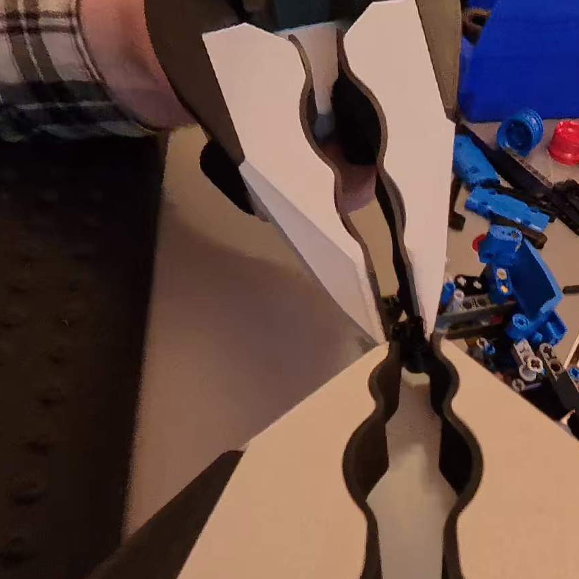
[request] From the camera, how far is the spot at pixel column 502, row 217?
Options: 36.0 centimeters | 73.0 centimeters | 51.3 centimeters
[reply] 36.0 centimeters
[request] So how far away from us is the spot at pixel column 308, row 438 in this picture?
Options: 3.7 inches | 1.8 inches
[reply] 3.7 inches
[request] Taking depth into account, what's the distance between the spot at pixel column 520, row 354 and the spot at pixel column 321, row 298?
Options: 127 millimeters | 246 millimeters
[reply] 127 millimeters
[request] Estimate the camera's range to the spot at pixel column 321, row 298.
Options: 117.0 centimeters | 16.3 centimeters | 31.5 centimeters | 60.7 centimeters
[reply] 31.5 centimeters
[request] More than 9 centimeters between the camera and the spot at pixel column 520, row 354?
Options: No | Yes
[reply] Yes
